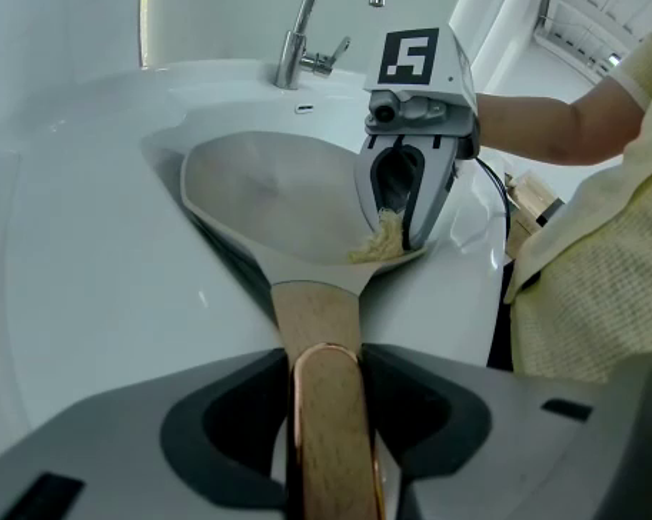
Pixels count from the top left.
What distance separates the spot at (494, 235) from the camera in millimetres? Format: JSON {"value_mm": 214}
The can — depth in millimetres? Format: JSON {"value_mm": null}
